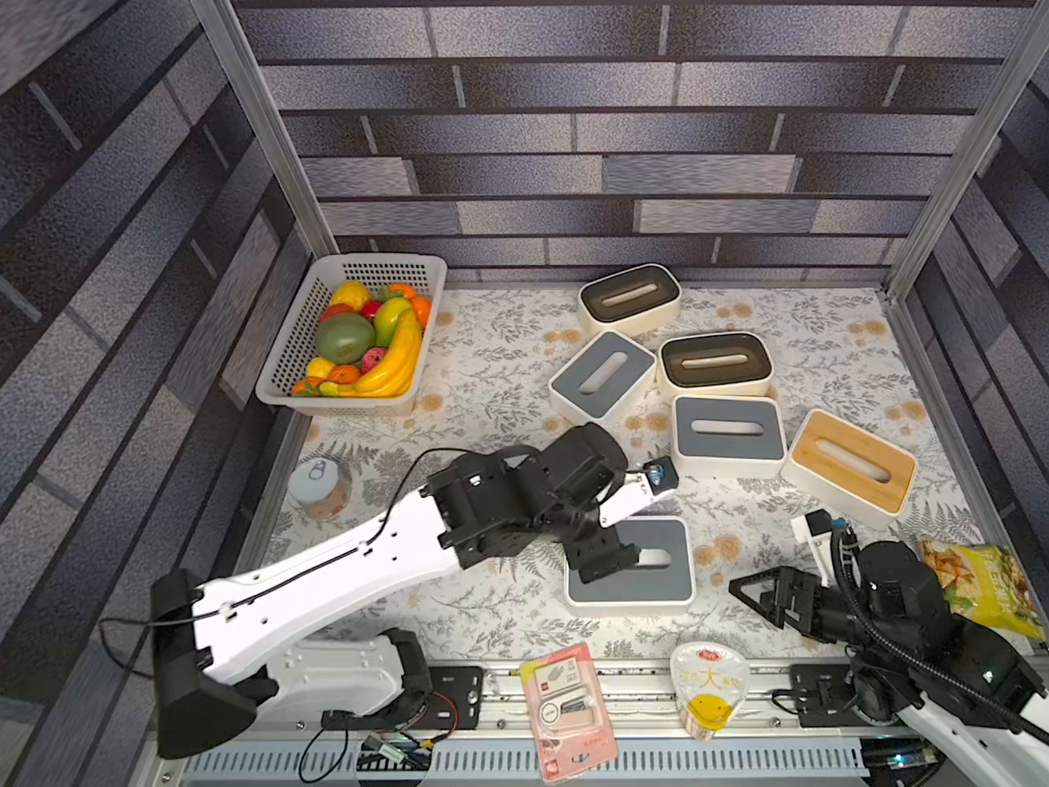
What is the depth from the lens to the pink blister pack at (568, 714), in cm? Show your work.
Opposite edges: (531, 724), (606, 703)
Real size ≈ 9.8 cm
Apparent size = √((606 - 531)² + (724 - 703)²) = 78 px
Focal length ≈ 580 px
Distance = focal length × real size / apparent size = 580 × 9.8 / 78 = 72.9 cm
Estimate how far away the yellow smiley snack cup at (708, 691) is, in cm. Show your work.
Opposite edges: (673, 691), (744, 691)
Real size ≈ 8.3 cm
Apparent size = 744 - 673 = 71 px
Distance = focal length × real size / apparent size = 580 × 8.3 / 71 = 67.8 cm
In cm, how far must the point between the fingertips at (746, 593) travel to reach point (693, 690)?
13.4
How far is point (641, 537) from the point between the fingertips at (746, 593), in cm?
15.9
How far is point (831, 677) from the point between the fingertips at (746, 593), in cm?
16.7
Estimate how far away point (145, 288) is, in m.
0.72
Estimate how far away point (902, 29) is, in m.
0.88
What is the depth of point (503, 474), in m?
0.50
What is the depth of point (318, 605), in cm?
41.9
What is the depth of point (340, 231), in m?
1.16
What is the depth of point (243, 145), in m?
0.93
